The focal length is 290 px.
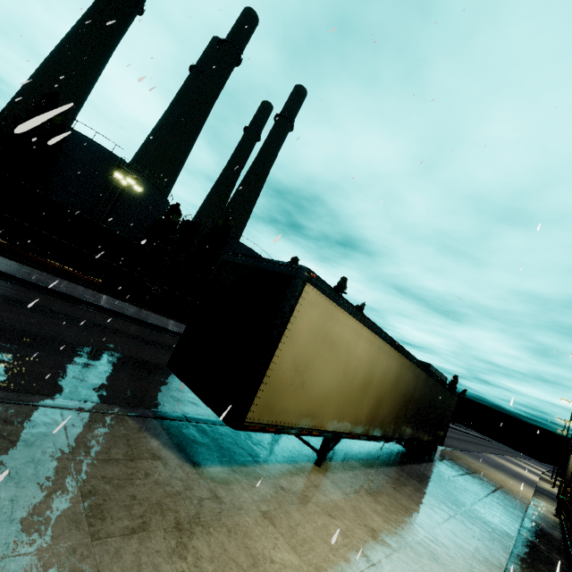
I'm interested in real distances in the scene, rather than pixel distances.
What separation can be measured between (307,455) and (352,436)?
4.11 feet

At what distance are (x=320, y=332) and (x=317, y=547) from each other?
3.16 meters

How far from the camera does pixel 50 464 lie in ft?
10.8

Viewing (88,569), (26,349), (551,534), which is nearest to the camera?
(88,569)

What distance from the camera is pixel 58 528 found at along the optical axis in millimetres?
2605

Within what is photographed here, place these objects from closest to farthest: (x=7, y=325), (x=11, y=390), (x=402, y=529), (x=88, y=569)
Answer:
(x=88, y=569) → (x=11, y=390) → (x=402, y=529) → (x=7, y=325)

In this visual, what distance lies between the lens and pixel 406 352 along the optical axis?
354 inches

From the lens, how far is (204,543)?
317 cm

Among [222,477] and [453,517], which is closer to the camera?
[222,477]

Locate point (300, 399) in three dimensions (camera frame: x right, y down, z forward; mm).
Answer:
(284, 2193, 5504)

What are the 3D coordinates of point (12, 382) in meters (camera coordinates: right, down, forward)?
(-4.82, 1.70, 5.05)

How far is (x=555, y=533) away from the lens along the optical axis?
12.1 m

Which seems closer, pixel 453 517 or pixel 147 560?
pixel 147 560

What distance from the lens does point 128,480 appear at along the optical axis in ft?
11.8

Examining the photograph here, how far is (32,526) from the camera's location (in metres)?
2.52

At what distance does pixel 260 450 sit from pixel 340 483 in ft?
6.47

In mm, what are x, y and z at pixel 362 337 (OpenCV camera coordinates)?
(1801, 1211, 6742)

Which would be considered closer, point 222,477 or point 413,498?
point 222,477

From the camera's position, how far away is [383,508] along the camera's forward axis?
6223 mm

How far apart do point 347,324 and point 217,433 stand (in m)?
3.61

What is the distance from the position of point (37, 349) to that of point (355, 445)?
1011 centimetres

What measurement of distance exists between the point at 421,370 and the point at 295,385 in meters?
6.93

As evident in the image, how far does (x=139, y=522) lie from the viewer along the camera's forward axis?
306 centimetres
